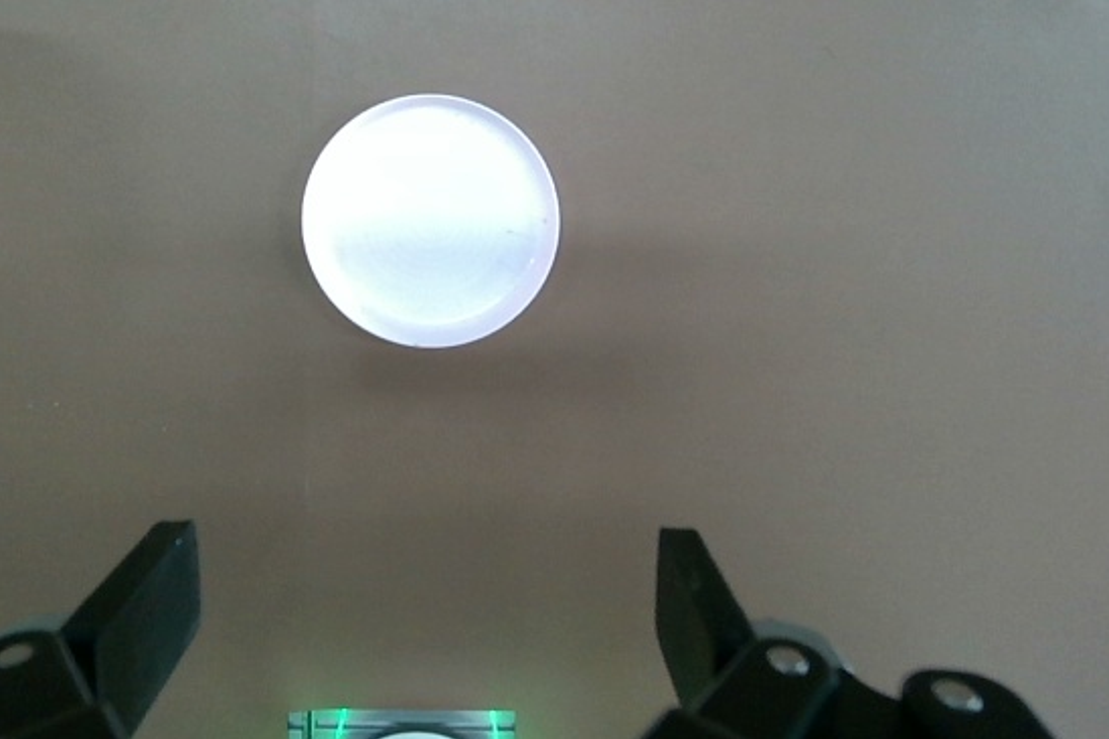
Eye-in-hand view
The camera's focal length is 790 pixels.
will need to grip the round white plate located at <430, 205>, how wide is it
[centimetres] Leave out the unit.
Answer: 18.5
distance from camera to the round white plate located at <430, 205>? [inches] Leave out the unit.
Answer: 22.8
